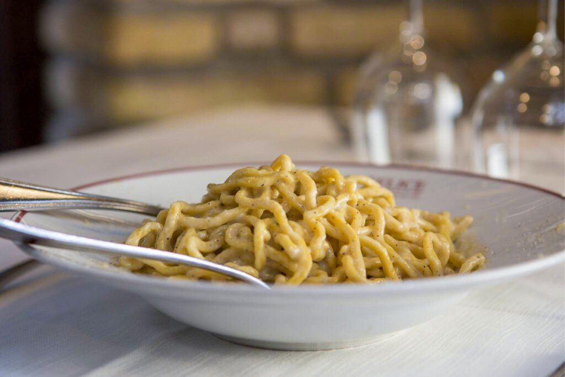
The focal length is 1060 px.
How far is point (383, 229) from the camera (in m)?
0.58
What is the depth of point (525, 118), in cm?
74.6
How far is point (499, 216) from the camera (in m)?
0.59
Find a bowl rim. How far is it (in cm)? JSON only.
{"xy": [316, 291], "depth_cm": 43.2}
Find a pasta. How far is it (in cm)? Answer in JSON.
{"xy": [305, 231], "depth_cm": 55.5}
